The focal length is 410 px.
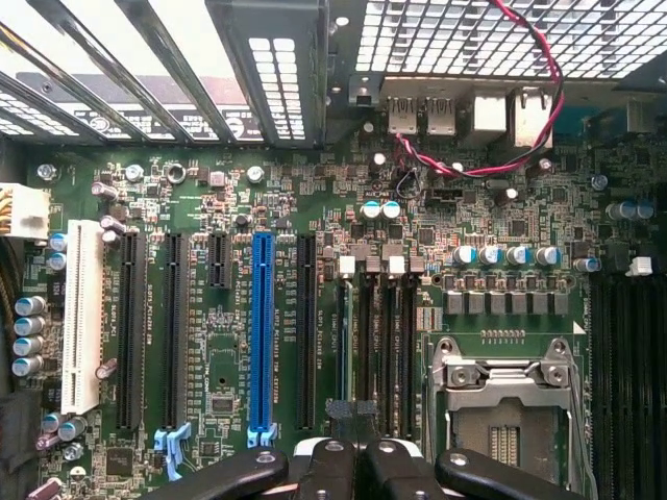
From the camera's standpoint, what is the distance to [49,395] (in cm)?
18.8

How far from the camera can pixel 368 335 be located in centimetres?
19.7

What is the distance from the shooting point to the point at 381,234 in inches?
7.89

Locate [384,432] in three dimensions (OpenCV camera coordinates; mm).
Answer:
(24, 84, 193)

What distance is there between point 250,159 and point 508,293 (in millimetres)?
141

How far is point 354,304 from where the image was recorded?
0.199 m

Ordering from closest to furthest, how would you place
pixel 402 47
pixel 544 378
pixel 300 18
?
pixel 300 18 → pixel 402 47 → pixel 544 378

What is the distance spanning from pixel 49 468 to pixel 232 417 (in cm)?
8.9

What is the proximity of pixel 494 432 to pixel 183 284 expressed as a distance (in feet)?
0.539

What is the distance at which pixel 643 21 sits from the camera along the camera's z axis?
13.0cm

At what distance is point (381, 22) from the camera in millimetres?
132

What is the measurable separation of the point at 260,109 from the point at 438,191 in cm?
9.1

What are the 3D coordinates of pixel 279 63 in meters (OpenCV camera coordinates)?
(-0.015, -0.056, 0.118)

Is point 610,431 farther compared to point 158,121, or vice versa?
point 610,431

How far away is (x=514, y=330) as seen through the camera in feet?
0.659

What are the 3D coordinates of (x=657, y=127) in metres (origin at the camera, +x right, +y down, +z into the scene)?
(0.167, -0.065, 0.208)

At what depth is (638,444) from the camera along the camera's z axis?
19.8 cm

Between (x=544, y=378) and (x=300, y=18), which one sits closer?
(x=300, y=18)

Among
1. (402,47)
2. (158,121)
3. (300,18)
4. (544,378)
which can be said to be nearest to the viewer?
(300,18)

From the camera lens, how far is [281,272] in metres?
0.199

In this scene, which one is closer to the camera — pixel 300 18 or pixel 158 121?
pixel 300 18

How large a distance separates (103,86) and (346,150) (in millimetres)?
112

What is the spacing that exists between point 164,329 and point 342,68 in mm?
143
